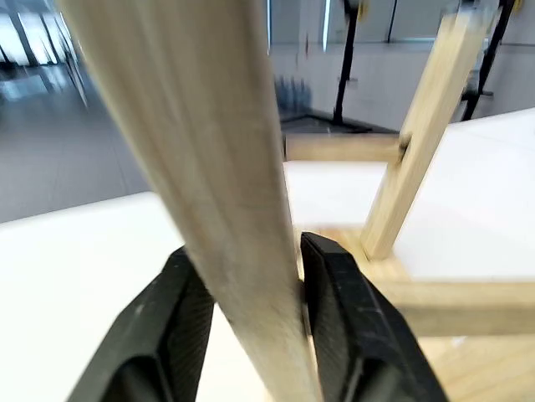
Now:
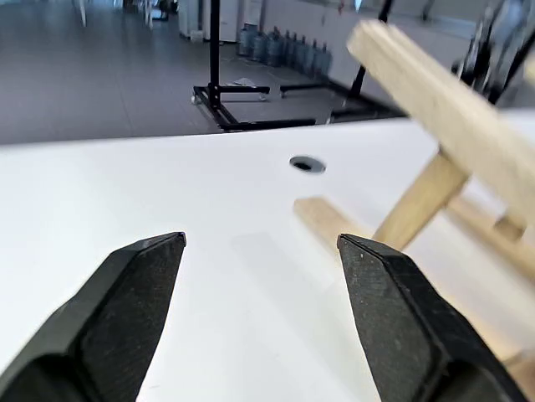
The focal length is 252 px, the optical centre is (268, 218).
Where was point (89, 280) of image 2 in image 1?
on the gripper
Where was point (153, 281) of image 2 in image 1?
on the gripper
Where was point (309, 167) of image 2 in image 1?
hidden
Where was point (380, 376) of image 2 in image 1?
on the gripper
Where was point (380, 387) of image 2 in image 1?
on the gripper
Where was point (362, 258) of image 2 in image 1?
on the gripper
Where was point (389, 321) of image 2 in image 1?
on the gripper
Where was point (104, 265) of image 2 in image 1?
on the gripper
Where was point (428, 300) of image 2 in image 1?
on the gripper
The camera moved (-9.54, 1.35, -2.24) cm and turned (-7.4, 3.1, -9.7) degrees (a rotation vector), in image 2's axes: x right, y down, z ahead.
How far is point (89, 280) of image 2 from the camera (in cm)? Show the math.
Match in image 1: it moves with the camera, so can't triangulate
Depth ≈ 6.1 cm
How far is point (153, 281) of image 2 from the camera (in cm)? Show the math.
Match in image 1: it moves with the camera, so can't triangulate
Depth ≈ 7.7 cm
